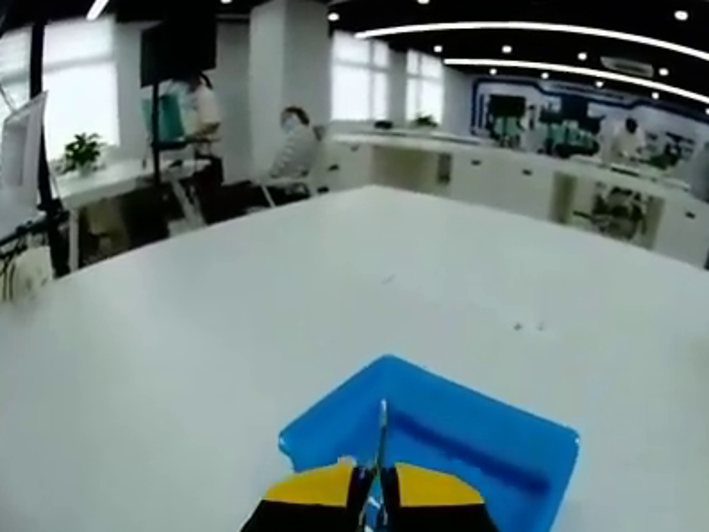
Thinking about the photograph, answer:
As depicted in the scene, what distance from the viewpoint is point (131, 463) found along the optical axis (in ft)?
0.766

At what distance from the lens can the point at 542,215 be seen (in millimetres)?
2293

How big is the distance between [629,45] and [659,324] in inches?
200.98

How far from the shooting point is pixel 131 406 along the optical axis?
29.3 centimetres

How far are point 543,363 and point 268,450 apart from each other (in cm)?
28.9

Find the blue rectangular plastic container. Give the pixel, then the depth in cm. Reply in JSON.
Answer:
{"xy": [500, 450], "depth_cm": 23.9}

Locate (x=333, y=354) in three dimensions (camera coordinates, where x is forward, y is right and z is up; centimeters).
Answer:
(38.4, -2.3, -9.2)

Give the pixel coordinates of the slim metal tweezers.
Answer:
(379, 450)

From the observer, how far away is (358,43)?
4.781 m

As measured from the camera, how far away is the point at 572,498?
0.204m

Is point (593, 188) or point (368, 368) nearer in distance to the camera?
point (368, 368)

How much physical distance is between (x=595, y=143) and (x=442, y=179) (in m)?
2.230

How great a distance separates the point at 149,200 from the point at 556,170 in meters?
2.634

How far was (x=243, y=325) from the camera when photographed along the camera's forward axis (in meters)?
0.432

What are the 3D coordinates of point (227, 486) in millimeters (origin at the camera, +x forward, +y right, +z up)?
(228, -93, -157)

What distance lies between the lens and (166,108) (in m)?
1.543

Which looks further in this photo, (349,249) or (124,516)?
(349,249)

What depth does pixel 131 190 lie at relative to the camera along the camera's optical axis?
180.7 cm

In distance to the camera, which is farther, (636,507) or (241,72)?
(241,72)
